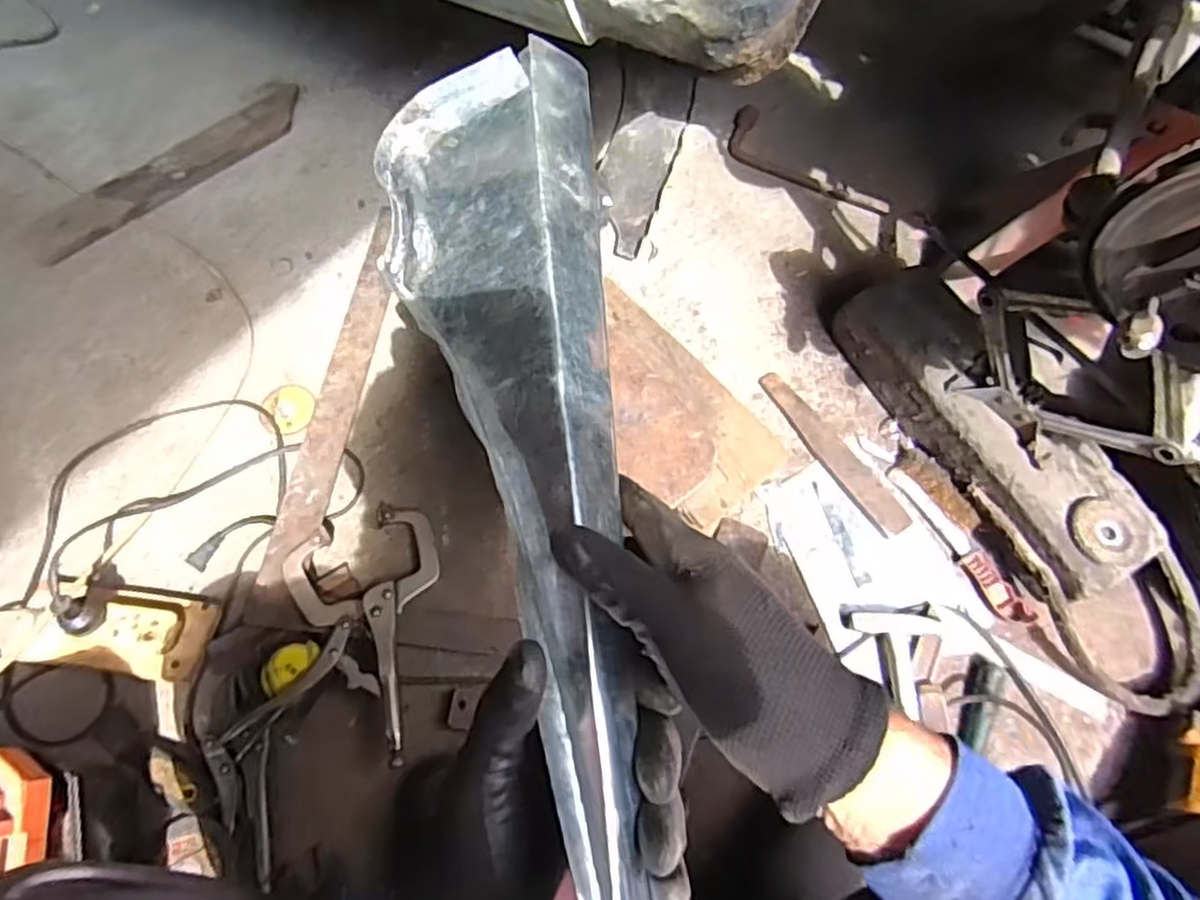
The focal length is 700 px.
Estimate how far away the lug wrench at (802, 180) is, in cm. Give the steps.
Edges: (738, 109), (886, 217)
Actual size across the view ≈ 28.9 cm
Size in pixels = √((886 - 738)² + (217 - 109)²) = 183 px
Distance = focal length · actual size / size in pixels = 700 · 28.9 / 183 = 110.5 cm
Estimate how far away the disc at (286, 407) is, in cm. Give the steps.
Edges: (262, 404), (315, 404)
Actual size across the view ≈ 6.7 cm
Size in pixels = 315 - 262 = 53 px
Distance = focal length · actual size / size in pixels = 700 · 6.7 / 53 = 88.5 cm
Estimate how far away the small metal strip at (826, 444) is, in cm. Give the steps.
Edges: (764, 375), (904, 531)
Actual size across the view ≈ 26.6 cm
Size in pixels = √((904 - 764)² + (531 - 375)²) = 210 px
Distance = focal length · actual size / size in pixels = 700 · 26.6 / 210 = 88.7 cm
